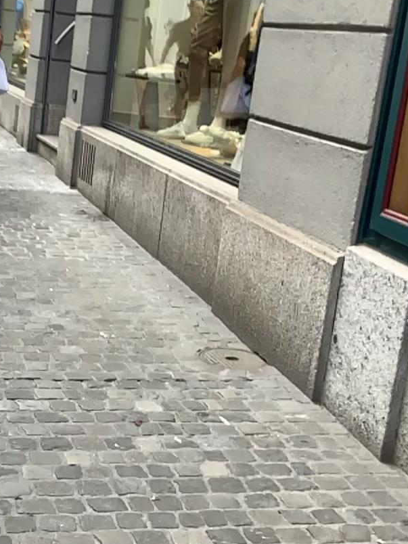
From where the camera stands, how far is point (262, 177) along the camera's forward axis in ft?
15.6

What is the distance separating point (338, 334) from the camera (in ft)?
12.9

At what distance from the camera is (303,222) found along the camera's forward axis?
14.4 ft

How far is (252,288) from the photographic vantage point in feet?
15.5

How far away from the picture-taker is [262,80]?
15.7 feet

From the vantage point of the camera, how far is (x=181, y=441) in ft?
11.5

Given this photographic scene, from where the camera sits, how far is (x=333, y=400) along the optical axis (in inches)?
155
